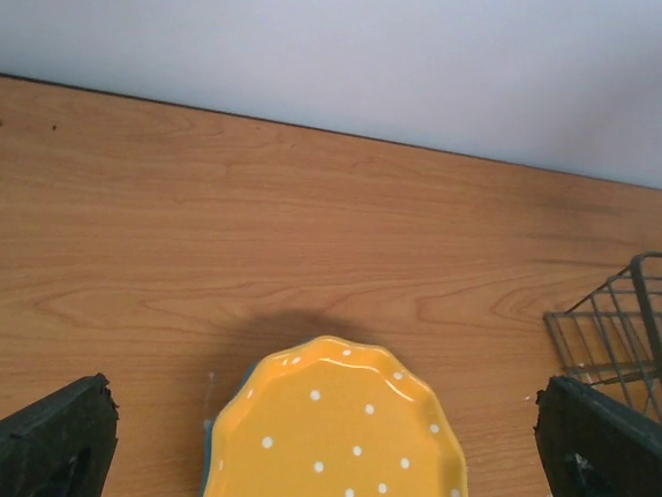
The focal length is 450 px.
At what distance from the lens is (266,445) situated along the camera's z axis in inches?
11.76

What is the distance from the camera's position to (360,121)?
1.626ft

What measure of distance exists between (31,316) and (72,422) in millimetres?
275

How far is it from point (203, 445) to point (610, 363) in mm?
437

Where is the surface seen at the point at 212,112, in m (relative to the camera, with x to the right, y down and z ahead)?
(-0.116, -0.133, 0.436)

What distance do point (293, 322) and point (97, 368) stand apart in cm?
14.9

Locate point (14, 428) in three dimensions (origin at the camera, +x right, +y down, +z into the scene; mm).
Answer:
(-49, 28, 68)

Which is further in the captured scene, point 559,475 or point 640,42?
point 640,42

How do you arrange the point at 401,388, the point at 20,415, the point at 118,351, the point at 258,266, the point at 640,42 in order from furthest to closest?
the point at 640,42, the point at 258,266, the point at 401,388, the point at 118,351, the point at 20,415

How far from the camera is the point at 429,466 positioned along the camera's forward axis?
0.343 m

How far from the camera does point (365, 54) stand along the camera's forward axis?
410 mm

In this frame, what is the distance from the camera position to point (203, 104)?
17.45 inches

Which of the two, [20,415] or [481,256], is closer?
[20,415]

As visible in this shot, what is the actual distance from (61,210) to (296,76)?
23.7 cm

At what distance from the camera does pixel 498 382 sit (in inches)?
17.00

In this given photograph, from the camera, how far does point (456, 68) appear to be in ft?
1.441

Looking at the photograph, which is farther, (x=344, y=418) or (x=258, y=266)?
(x=258, y=266)

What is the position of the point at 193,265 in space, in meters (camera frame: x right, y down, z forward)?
(-0.112, 0.014, 0.363)

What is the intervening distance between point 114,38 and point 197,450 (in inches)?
12.96

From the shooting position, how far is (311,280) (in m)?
0.400

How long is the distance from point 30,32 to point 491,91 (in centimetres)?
43.1

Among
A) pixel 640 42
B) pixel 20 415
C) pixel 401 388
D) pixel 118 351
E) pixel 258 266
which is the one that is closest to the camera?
pixel 20 415

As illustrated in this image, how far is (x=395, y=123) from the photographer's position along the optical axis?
1.654 ft
